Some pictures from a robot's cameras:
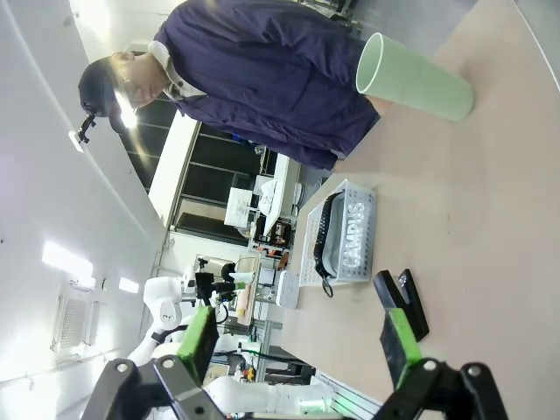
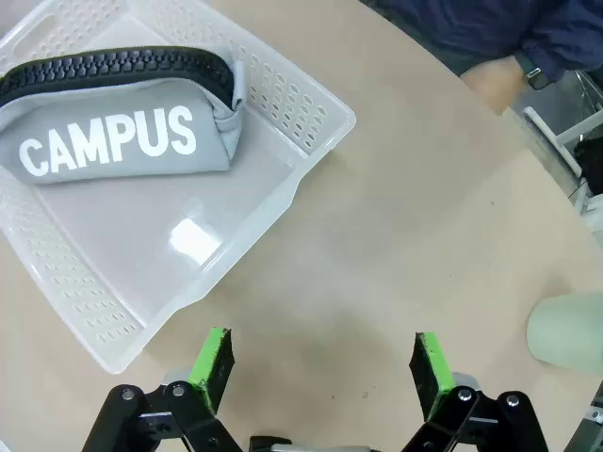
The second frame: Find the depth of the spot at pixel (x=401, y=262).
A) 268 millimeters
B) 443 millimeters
A

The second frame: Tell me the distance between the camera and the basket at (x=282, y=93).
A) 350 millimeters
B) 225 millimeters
B

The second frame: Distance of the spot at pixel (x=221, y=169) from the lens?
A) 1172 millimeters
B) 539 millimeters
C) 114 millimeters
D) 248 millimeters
D

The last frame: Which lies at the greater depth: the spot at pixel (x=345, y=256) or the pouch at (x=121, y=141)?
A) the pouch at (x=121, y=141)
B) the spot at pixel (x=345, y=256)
B

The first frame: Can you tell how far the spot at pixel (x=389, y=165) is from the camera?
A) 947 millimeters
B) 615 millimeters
B

